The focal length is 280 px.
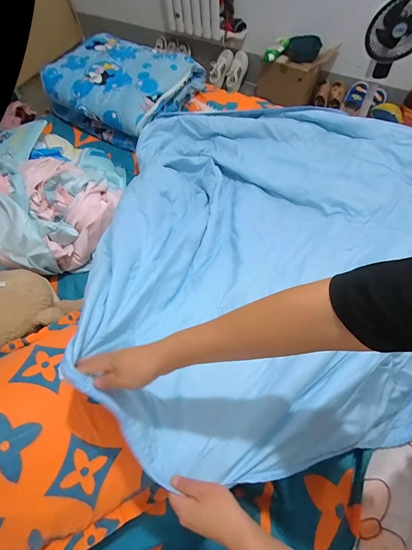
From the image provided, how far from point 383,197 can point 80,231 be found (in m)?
0.97

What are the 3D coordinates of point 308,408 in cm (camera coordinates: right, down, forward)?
(17.6, 22.8, 48.6)

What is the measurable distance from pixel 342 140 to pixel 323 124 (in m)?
0.10

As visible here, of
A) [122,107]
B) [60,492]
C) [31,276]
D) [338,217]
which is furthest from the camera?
[122,107]

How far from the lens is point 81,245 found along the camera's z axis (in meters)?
0.85

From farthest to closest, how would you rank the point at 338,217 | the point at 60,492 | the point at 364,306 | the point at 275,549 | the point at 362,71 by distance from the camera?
the point at 362,71 > the point at 338,217 > the point at 60,492 > the point at 275,549 > the point at 364,306

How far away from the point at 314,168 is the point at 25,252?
0.97 metres

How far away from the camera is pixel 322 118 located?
1.08 metres

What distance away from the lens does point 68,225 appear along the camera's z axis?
2.688ft

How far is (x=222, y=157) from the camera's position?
1017 mm

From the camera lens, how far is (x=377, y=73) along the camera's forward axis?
4.222 feet

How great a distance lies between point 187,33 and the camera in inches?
80.14

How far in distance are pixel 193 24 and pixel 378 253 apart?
2.09 metres

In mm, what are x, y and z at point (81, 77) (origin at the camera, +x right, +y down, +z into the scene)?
(-471, -747, 1072)

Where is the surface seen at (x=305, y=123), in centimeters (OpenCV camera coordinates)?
(38.1, -58.2, 108.9)

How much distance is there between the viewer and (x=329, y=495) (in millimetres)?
568

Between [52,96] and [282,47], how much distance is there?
143.7 centimetres

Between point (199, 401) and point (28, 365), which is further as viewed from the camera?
point (28, 365)

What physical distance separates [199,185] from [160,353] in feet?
2.53

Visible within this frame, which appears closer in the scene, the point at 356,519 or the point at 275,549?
the point at 275,549

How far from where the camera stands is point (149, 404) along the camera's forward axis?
48.2 cm

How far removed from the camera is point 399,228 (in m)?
0.88

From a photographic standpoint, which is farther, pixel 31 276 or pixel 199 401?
pixel 31 276
